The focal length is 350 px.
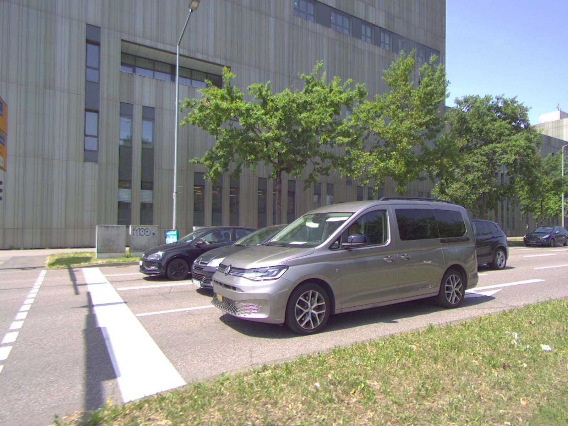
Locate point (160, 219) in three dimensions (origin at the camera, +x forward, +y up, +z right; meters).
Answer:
(22.27, -0.42, -7.95)

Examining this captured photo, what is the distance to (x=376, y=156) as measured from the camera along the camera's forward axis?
969 inches

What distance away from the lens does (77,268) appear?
1165cm

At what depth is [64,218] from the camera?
19.4 meters

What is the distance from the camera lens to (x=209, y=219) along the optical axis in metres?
24.0

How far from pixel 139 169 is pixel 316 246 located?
64.4 feet

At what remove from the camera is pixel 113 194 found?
68.3 feet

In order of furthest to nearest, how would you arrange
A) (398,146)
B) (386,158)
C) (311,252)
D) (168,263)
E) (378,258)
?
1. (386,158)
2. (398,146)
3. (168,263)
4. (378,258)
5. (311,252)

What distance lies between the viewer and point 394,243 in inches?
211

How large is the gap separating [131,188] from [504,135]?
1045 inches

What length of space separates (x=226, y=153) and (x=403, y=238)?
1379 cm

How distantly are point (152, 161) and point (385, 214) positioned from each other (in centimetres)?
1957

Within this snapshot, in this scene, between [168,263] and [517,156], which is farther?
[517,156]

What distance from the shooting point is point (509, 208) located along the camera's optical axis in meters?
45.3

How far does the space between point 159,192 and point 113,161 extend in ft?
10.3

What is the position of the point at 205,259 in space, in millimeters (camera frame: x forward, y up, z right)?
(7070, -916, -1613)

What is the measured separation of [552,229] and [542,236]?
1304 millimetres

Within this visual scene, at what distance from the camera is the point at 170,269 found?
9.31m

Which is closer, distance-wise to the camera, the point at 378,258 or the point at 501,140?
the point at 378,258

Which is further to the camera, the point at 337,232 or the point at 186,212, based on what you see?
the point at 186,212

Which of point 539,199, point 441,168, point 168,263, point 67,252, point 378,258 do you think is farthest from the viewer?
point 539,199

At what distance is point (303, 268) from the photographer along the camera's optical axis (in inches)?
175

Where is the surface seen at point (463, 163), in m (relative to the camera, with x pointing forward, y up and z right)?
(28.02, 3.75, 14.12)
